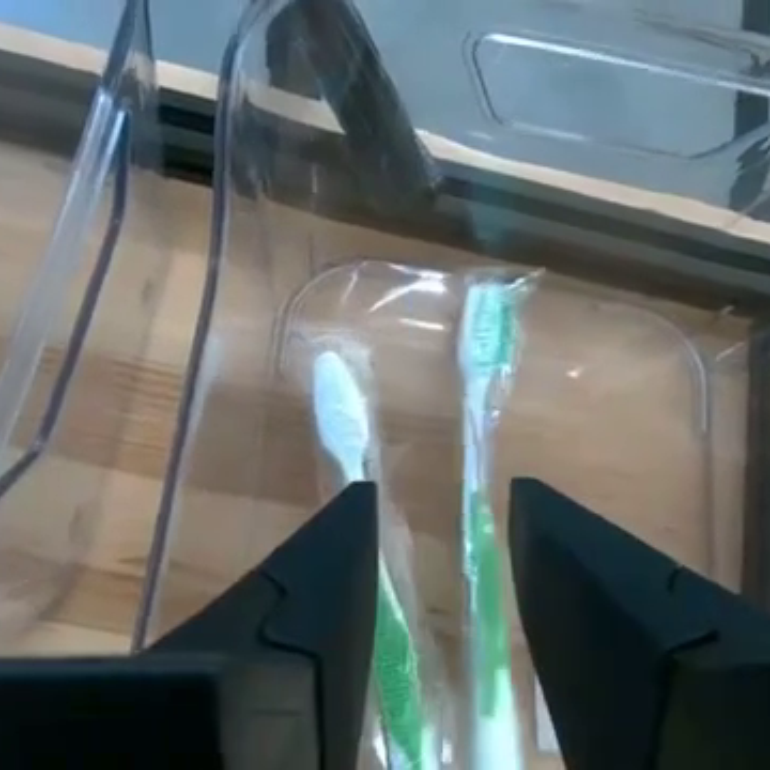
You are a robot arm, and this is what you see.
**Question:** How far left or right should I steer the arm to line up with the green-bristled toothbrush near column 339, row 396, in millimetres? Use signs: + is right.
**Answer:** -25

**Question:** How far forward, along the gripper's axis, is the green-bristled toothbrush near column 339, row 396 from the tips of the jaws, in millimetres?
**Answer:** 96

